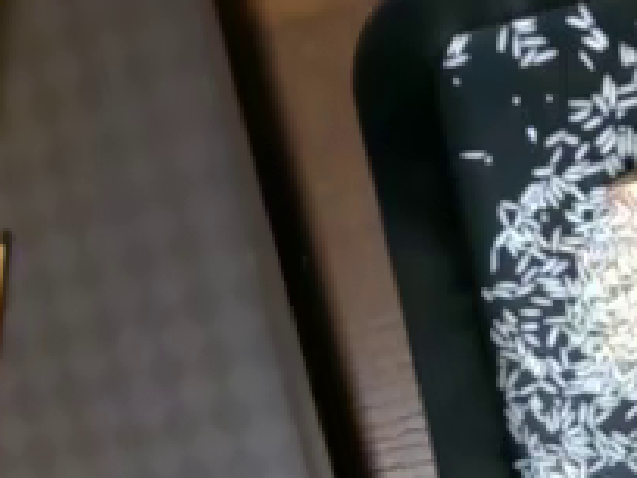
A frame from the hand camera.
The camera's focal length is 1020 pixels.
(1) What is the Euclidean distance between the surface at (x=326, y=451) and the surface at (x=241, y=317) (metres)? Just the number.
Solution: 0.047
(2) Please tell me the depth of the surface at (x=276, y=217) as seen from the camera. Answer in metres. Just the number.
Solution: 0.307
(3) Give the depth of the surface at (x=326, y=451) relative to the camera. Answer in metres. Just the number.
Solution: 0.301
(4) How far away from the viewer does the surface at (x=45, y=170) sit (metres)? Just the number.
Solution: 0.333
